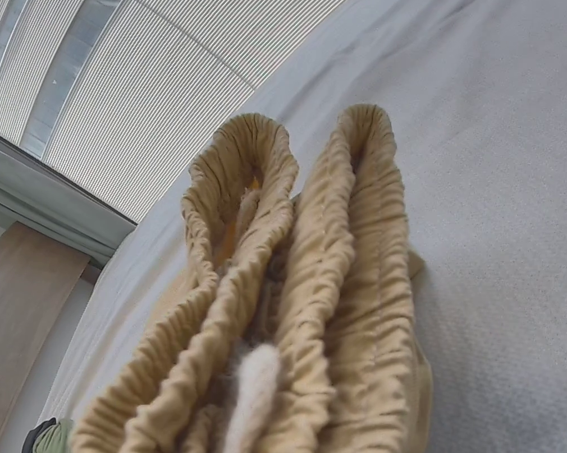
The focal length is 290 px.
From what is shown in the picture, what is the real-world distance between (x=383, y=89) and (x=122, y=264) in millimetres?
780

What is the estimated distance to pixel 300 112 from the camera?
369 mm

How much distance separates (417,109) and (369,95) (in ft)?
0.245

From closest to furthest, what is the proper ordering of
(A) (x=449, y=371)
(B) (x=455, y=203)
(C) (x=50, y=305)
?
1. (A) (x=449, y=371)
2. (B) (x=455, y=203)
3. (C) (x=50, y=305)

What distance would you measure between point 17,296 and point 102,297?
44.1 cm

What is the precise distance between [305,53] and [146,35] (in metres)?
0.629

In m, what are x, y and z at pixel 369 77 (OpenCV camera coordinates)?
(0.086, -0.145, 0.282)

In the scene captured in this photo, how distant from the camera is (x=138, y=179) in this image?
3.646 feet

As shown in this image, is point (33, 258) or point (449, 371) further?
point (33, 258)

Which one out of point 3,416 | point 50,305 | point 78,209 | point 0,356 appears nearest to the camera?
point 3,416

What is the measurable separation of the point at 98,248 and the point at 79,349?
0.641 metres

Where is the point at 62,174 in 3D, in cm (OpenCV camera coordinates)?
(-91.5, -27.7, 103.8)

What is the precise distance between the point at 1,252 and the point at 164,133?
2.672ft

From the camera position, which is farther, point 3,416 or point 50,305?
point 50,305

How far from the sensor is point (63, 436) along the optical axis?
0.815ft

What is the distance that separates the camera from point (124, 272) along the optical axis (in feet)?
2.152

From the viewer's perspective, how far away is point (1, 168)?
0.805 m

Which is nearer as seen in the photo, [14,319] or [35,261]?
[14,319]

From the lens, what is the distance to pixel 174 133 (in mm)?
1086

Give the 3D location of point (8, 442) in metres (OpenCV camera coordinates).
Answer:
(-0.774, 0.588, 0.432)

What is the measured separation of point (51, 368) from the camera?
70.0cm

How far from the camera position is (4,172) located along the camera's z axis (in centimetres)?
81.3

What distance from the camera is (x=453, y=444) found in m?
0.068
